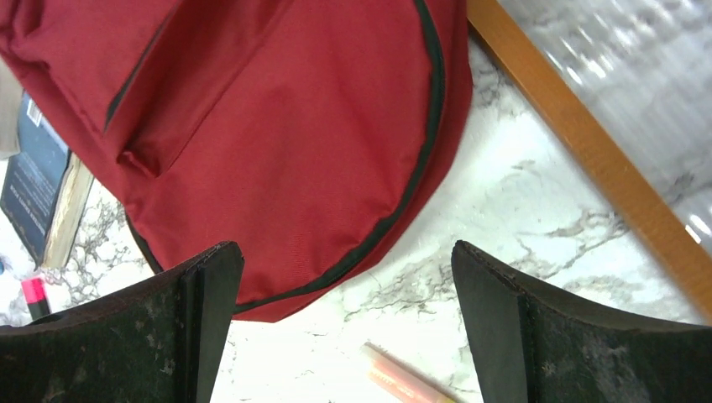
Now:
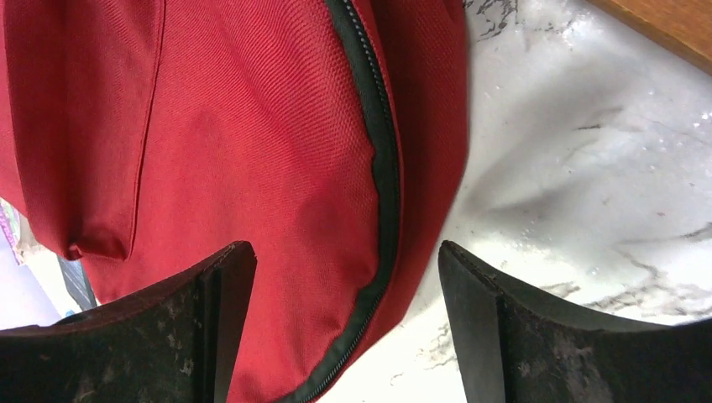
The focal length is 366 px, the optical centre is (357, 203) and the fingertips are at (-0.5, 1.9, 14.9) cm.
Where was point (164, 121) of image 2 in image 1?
[246, 84]
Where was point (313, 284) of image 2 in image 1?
[338, 211]
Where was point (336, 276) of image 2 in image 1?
[363, 209]
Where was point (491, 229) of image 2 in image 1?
[451, 214]
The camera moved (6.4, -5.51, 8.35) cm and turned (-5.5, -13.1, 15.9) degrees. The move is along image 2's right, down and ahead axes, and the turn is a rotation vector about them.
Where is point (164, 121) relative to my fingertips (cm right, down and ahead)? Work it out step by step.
In image 1: (246, 84)
Lens distortion: small
Without the rotation = (246, 84) rotated by (5.5, 13.1, -15.9) degrees = (298, 75)
Disparity in x = 298 − 164 = 134 px
Pixels from centre = 298 − 357 = -59 px
Depth = (focal length × move right − pixels from centre × move ahead) ÷ disparity = (366 × 6.4 − (-59) × 8.35) ÷ 134 = (2342.4 − (-492.65)) ÷ 134 = 2835.05 ÷ 134 = 21.2 cm
Right of the camera ≈ -11.4 cm
Down from the camera ≈ -4.8 cm
Offset = (right, down, depth) − fingertips = (-11.4, -4.8, 21.2) − (-0.5, 1.9, 14.9) = (-10.9, -6.7, 6.3) cm
Between the fingers? no
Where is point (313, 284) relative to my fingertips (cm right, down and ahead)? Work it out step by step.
In image 1: (338, 211)
Lens distortion: small
Without the rotation = (338, 211) rotated by (5.5, 13.1, -15.9) degrees = (419, 169)
Disparity in y = 169 − 284 = -115 px
Pixels from centre = 169 − 203 = -34 px
Depth = (focal length × move down − pixels from centre × move ahead) ÷ disparity = (366 × (-5.51) − (-34) × 8.35) ÷ (-115) = (-2016.66 − (-283.9)) ÷ (-115) = -1732.76 ÷ (-115) = 15.1 cm
Right of the camera = (x − centre x) × depth ÷ focal length = (313 − 357) × 15.1 ÷ 366 = -1.8 cm
Down from the camera = (y − centre y) × depth ÷ focal length = (284 − 203) × 15.1 ÷ 366 = 3.3 cm
Offset = (right, down, depth) − fingertips = (-1.8, 3.3, 15.1) − (-0.5, 1.9, 14.9) = (-1.3, 1.4, 0.2) cm
Between the fingers? maybe
